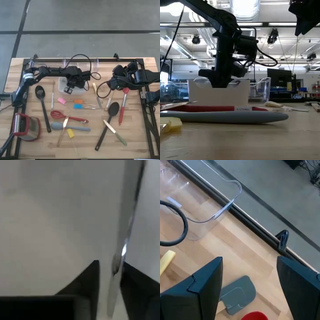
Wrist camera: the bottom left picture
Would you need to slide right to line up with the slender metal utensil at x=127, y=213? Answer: Yes.
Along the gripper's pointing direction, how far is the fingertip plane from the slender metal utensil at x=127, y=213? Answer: 1.8 centimetres along the approach axis.
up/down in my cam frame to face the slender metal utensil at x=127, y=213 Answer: Go up to aim at the slender metal utensil at x=127, y=213.
